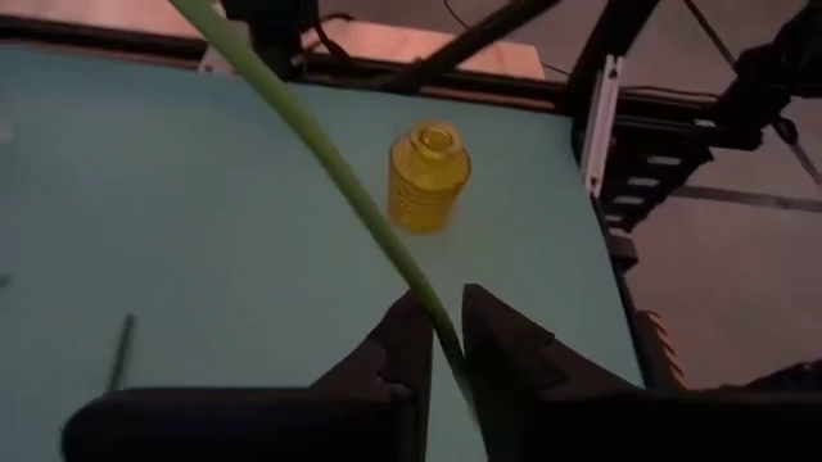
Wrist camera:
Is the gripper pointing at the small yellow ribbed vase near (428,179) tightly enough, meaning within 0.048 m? Yes
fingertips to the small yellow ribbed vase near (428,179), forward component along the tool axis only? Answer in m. 0.247
